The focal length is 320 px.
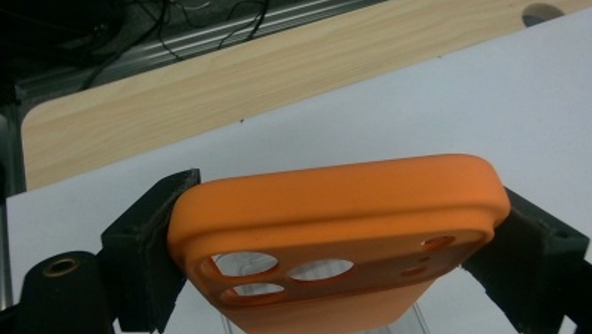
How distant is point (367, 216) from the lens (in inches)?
2.38

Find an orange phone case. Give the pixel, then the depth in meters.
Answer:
(338, 235), 0.061 meters

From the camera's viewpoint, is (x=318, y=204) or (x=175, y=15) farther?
(x=175, y=15)

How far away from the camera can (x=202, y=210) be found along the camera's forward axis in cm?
6.3

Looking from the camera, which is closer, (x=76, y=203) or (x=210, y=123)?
(x=76, y=203)

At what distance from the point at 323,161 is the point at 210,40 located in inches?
41.16

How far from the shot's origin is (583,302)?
64mm

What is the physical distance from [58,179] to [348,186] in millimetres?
330

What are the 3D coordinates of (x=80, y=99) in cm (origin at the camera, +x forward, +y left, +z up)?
(32.6, 22.0, 6.9)

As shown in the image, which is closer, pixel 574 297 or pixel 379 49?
pixel 574 297

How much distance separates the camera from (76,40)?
1.11 metres

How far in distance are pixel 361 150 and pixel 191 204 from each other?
0.23m

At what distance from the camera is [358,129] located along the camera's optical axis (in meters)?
0.29

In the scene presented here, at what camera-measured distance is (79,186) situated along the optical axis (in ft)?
0.90

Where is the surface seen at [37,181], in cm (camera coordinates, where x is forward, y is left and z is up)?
(29.6, 24.0, -1.3)

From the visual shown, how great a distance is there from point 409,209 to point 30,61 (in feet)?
4.53

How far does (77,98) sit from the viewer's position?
327 millimetres

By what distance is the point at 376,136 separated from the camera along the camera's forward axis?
0.29 meters
